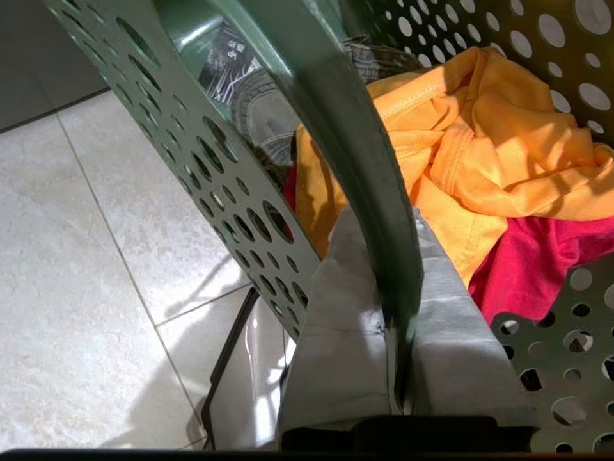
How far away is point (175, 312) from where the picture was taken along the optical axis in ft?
2.474

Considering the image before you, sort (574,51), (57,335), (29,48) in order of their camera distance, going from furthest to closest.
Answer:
(57,335) > (29,48) > (574,51)

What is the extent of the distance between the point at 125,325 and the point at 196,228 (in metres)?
0.205

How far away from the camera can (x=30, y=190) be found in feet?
2.466

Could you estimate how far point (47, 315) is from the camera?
738mm

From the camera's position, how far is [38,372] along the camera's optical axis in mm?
730

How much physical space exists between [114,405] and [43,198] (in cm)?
37.8

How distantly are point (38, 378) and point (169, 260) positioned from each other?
0.282 m

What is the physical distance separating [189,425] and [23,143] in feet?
1.854

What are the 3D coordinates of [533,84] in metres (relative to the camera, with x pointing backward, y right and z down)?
(-0.194, 0.110, -0.071)

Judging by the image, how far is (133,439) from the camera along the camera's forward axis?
2.453ft

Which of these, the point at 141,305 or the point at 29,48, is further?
the point at 141,305

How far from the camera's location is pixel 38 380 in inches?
28.68

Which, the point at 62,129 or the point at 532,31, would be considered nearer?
the point at 532,31

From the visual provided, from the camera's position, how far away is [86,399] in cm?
73.4

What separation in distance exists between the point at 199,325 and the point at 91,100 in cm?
44.0

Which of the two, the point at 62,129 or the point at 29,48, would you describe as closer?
the point at 29,48

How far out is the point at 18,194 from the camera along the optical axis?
75.0 cm

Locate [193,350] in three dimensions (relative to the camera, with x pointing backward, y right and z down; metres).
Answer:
(-0.762, -0.202, 0.214)

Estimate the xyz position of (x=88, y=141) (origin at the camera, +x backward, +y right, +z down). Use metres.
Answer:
(-0.765, -0.381, -0.156)

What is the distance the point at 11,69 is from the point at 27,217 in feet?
0.871

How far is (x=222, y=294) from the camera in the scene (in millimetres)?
764

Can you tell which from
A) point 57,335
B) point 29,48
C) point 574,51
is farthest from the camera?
point 57,335
